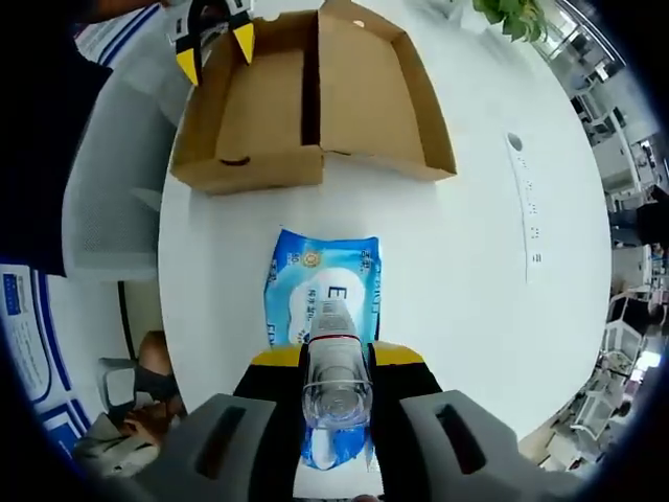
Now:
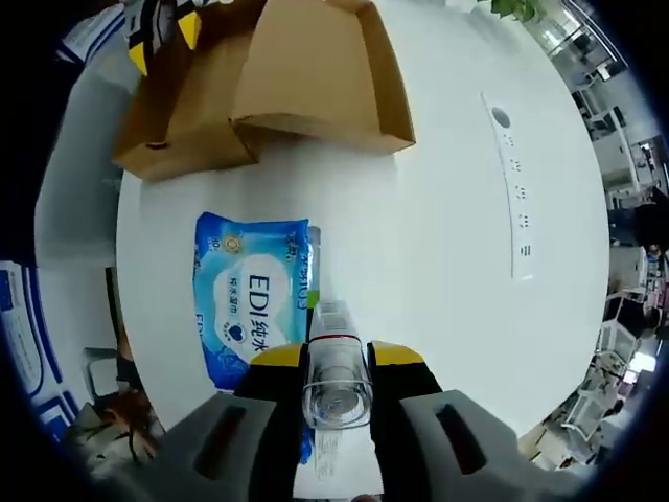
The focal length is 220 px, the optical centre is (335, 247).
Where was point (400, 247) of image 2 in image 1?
[442, 259]
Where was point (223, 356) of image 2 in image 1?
hidden
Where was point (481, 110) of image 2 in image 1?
[497, 134]
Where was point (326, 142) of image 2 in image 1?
[380, 169]
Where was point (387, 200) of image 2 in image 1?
[431, 220]
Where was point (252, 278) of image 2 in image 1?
[331, 289]
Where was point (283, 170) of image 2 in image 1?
[345, 193]
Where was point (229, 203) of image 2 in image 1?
[295, 221]
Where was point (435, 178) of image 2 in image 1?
[466, 200]
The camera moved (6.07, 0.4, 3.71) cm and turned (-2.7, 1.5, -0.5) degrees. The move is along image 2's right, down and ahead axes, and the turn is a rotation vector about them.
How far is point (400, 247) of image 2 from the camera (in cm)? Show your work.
Same point in image 1: (442, 259)
Lens distortion: too large to triangulate
Estimated depth ~ 22.1 cm
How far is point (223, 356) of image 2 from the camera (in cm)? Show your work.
Same point in image 1: hidden, so can't triangulate
Estimated depth ~ 17.9 cm
